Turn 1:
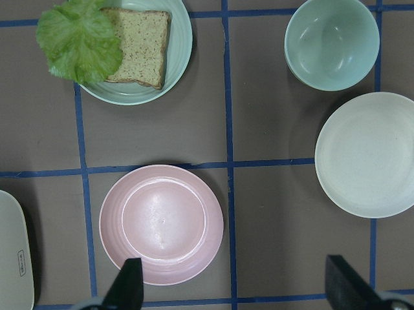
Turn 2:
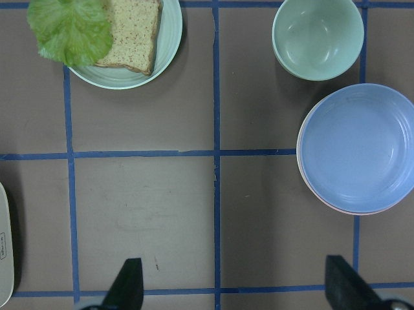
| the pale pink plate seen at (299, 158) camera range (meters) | 0.474 |
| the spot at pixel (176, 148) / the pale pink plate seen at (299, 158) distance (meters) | 0.199 |
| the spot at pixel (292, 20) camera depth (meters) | 0.474 |
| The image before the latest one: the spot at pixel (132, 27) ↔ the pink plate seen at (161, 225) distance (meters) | 0.321 |
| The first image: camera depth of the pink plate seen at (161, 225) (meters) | 0.510 |
